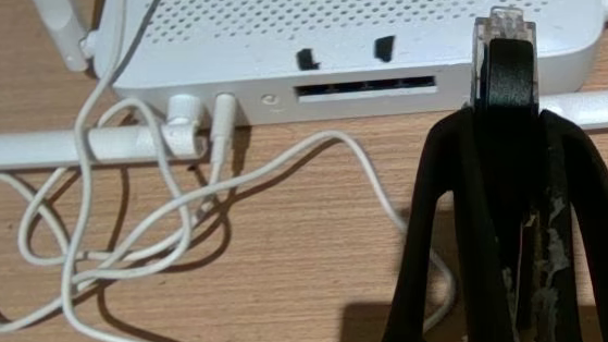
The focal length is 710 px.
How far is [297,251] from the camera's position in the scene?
0.283 metres

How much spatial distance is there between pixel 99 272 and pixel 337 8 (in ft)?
0.430

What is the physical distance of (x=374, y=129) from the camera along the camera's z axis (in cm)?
30.0

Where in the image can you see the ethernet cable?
(506, 65)

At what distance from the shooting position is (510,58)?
0.119 metres

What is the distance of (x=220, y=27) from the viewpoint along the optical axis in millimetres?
294

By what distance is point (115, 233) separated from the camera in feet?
1.005

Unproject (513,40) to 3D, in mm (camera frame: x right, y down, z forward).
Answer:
(37, -23, 120)

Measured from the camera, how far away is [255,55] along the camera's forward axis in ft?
0.935

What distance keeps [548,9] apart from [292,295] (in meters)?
0.148

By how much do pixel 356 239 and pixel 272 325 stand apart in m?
0.045

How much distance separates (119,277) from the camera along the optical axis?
0.832 ft

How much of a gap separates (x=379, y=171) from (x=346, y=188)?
0.015 metres

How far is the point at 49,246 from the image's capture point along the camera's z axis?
0.311m

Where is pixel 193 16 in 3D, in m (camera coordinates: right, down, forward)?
(-0.042, -0.062, 0.300)
